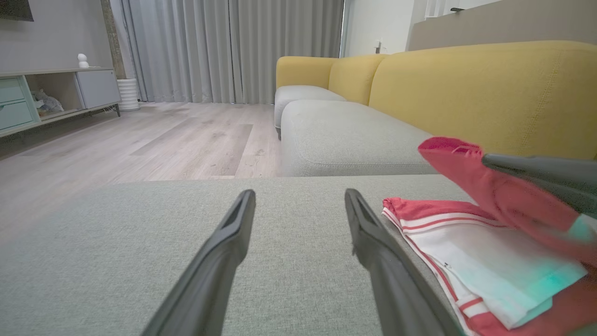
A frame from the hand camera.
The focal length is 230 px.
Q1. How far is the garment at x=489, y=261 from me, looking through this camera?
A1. 19.5 centimeters.

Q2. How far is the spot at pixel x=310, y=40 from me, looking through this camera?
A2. 318.6 centimeters.

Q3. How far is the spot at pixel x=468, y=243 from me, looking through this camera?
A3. 21.7 centimeters.

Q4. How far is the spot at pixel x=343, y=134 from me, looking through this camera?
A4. 71.6 centimeters.

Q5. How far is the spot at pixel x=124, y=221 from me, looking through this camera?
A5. 28.0 centimeters.

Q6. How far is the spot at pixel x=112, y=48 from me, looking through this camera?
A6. 245.2 centimeters.

